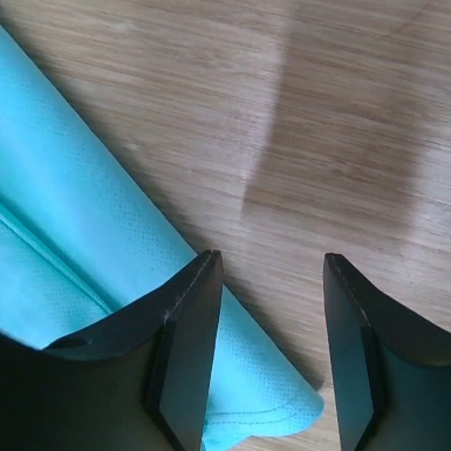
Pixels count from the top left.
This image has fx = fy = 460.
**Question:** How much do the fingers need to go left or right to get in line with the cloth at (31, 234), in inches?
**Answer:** 3.8 in left, approximately.

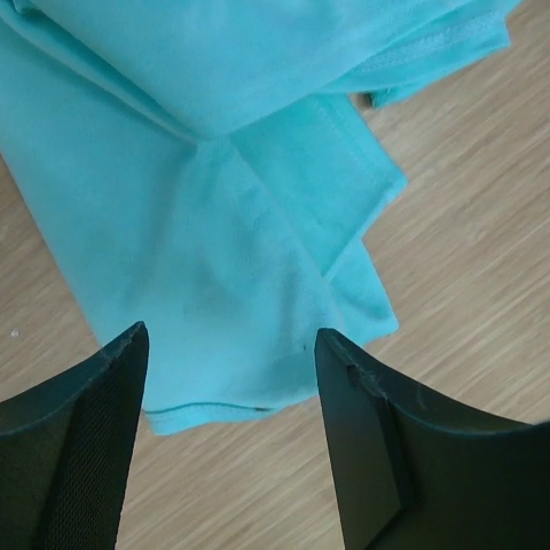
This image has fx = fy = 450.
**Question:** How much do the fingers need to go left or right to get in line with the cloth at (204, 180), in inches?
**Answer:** 0.5 in left, approximately.

